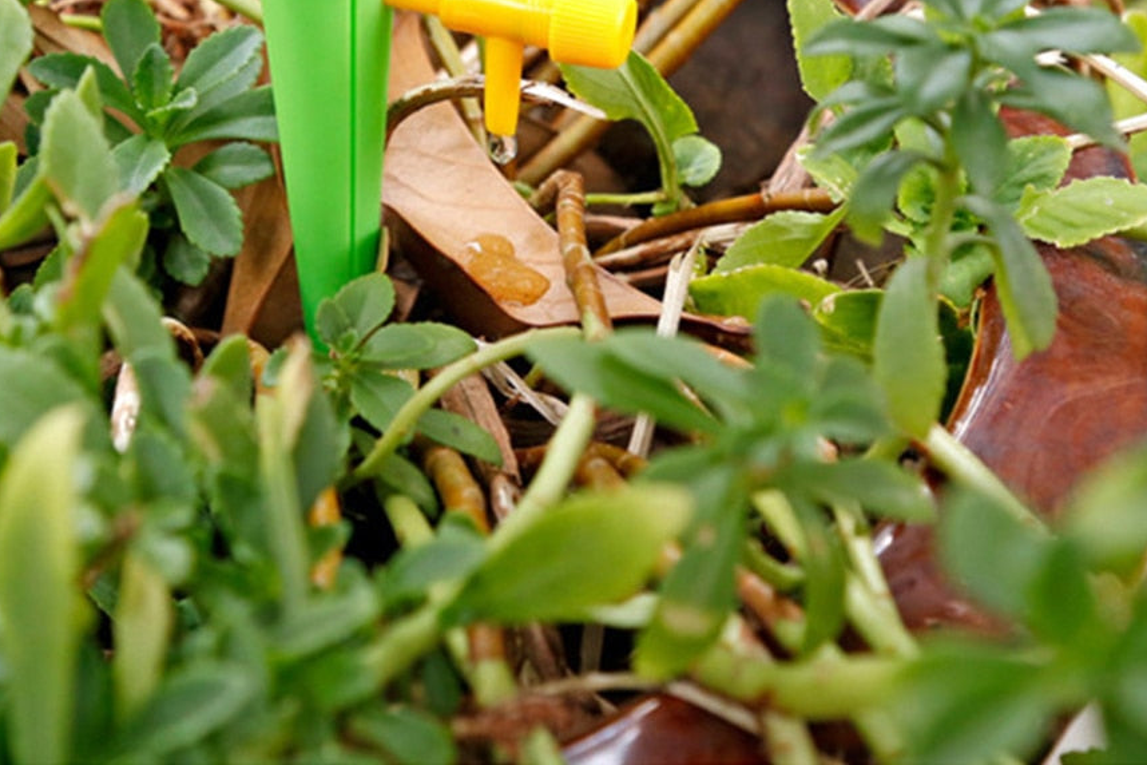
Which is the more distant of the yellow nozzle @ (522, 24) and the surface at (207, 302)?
The surface at (207, 302)
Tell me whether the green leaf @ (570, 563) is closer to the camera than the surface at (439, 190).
Yes
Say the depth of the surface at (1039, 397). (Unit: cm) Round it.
28 centimetres
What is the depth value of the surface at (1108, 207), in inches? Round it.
12 inches
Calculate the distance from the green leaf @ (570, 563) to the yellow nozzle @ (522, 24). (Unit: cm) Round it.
9 centimetres
